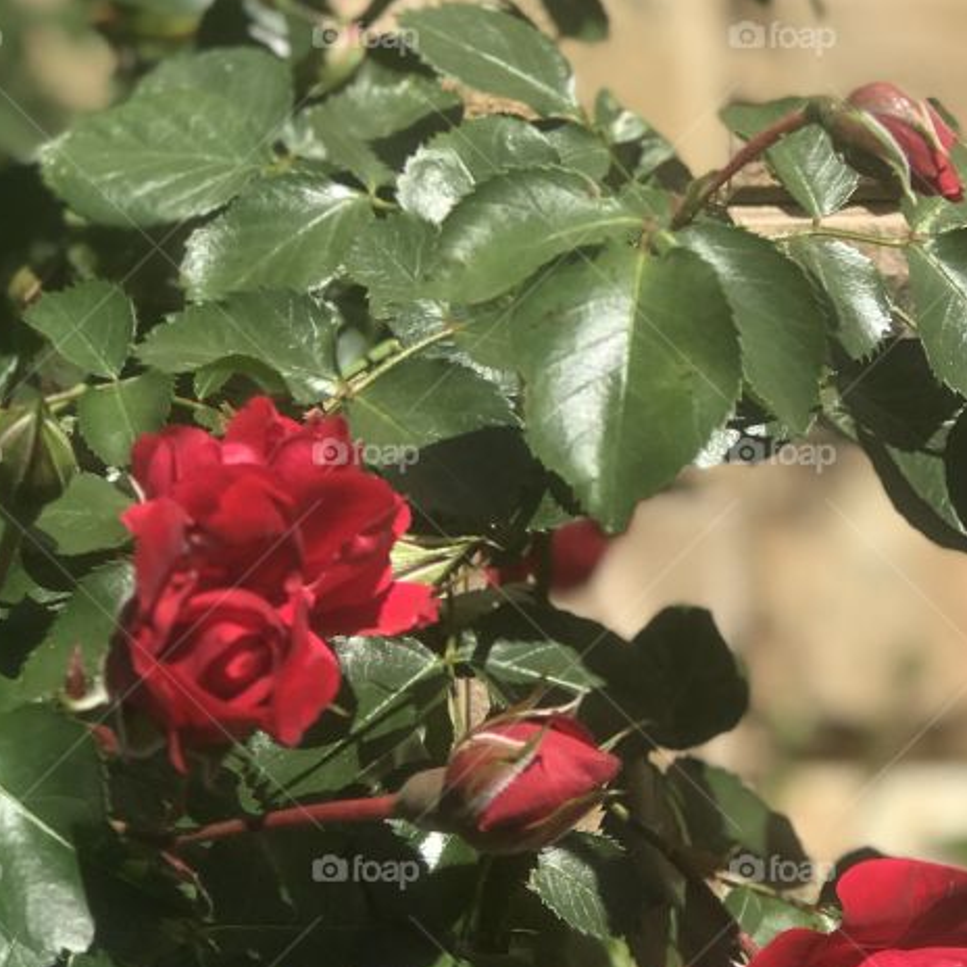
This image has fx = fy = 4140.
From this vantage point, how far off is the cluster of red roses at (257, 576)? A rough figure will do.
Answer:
About 64 cm.
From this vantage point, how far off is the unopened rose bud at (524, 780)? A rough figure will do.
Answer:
About 66 cm.
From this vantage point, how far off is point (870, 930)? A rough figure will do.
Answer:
About 69 cm.
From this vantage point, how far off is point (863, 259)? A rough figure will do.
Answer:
About 71 cm.
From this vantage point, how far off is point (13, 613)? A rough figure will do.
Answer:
About 71 cm.
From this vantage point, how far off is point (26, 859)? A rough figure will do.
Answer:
About 65 cm.
